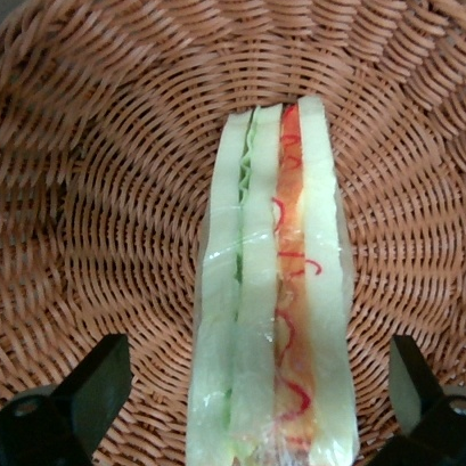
- How far is the basket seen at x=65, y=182 beyond where the jaws currently end, along the gripper axis? (in centimeters)
- 7.5 centimeters
- Give me the side offset to the sandwich, measured from the fingertips. (in centimeters)
- 0.5 centimeters to the right
- how far left-right is the basket relative to the hand
(in centimeters)
- 10.7 centimeters to the left
- From this vantage point, how far off is the sandwich? (in centimeters)
- 14.4 centimeters
- Teleop question: on the wrist feed, do I drive up or down to aim at the basket?
- up
- For pointing straight at the sandwich, is the needed shift up or down in the camera frame?
- up
